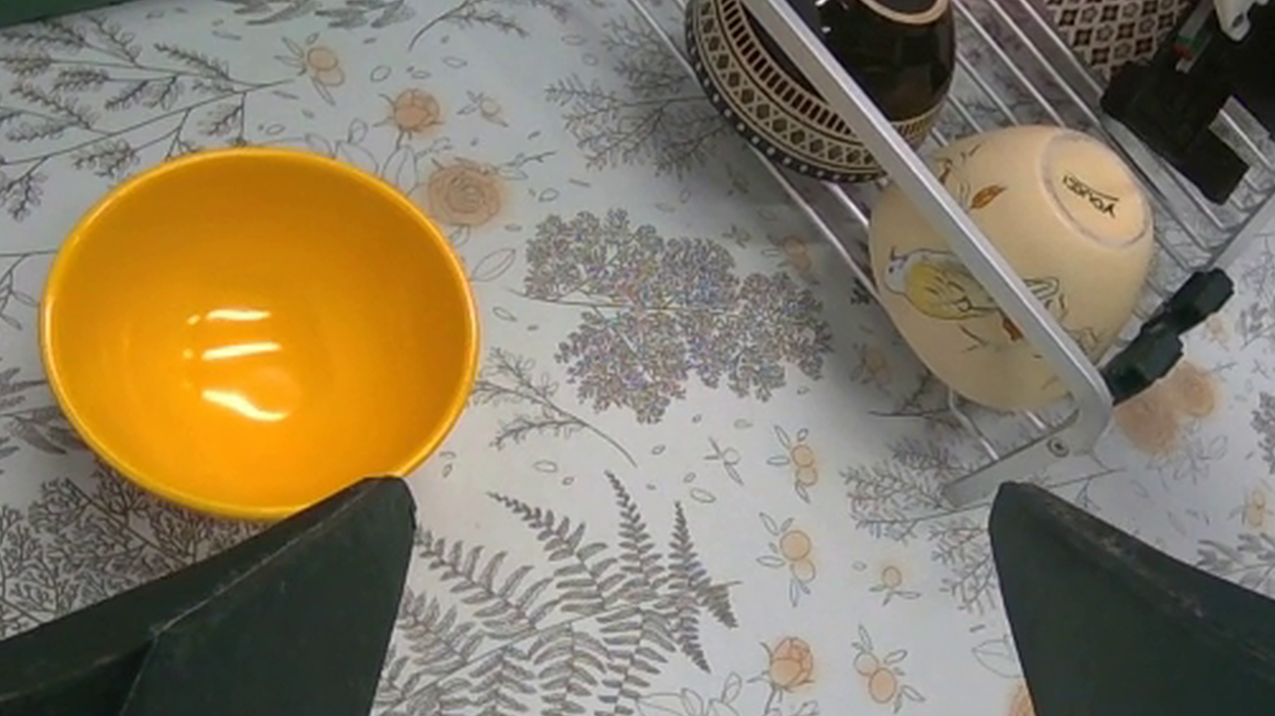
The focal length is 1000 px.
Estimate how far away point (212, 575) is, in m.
0.103
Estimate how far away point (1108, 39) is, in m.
0.484
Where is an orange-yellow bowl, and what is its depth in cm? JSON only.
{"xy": [262, 326], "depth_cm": 30.7}
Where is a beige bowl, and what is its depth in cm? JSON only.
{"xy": [1047, 191], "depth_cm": 34.4}
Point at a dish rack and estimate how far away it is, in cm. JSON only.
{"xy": [1009, 34], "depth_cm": 55.2}
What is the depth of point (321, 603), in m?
0.117
